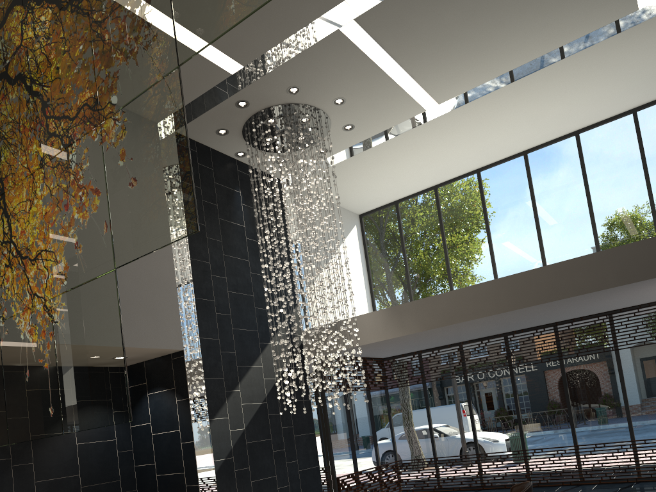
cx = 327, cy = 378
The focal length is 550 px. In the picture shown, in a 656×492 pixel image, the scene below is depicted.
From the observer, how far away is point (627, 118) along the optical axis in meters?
8.94

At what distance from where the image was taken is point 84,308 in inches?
84.5

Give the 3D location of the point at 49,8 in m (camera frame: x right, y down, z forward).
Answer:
(-1.15, -1.53, 2.28)

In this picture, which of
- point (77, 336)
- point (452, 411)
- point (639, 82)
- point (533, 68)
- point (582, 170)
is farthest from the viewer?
point (452, 411)

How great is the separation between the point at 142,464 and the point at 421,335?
184 inches

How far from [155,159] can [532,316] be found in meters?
7.61

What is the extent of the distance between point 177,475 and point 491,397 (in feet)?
19.3

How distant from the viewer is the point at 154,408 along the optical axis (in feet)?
24.9

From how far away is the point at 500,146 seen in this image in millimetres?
9556

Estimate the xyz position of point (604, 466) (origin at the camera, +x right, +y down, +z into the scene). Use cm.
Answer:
(457, 144, 913)

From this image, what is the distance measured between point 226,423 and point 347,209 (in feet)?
19.3

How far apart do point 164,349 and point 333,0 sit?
4356 millimetres

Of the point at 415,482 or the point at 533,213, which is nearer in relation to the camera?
the point at 533,213

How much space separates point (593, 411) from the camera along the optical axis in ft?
30.4

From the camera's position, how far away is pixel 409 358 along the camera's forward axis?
1111 cm

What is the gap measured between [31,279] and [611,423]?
9.05m

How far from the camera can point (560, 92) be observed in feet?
26.6

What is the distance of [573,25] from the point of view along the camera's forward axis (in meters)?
6.68

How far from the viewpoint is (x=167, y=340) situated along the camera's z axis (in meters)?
7.06

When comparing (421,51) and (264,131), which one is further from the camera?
(264,131)

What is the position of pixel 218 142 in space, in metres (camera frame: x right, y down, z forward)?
(-1.62, -3.51, 8.21)

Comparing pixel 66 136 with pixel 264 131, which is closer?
pixel 66 136

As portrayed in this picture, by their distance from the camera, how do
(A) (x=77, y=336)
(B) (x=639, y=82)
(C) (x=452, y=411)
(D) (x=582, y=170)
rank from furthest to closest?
(C) (x=452, y=411) → (D) (x=582, y=170) → (B) (x=639, y=82) → (A) (x=77, y=336)
